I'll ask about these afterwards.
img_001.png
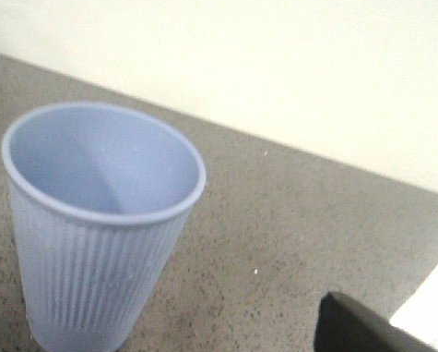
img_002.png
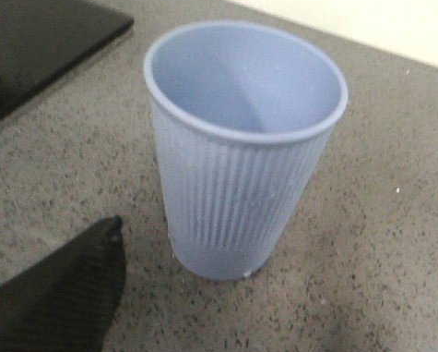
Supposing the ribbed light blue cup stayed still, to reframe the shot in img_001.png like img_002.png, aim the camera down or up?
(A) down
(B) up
A
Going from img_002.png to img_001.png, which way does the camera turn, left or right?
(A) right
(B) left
A
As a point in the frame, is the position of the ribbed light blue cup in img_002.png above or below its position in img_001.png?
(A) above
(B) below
A
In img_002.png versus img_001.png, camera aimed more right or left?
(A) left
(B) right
A
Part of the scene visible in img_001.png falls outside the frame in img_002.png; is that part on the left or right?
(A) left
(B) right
B
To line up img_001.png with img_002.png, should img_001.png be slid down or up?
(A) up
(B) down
A
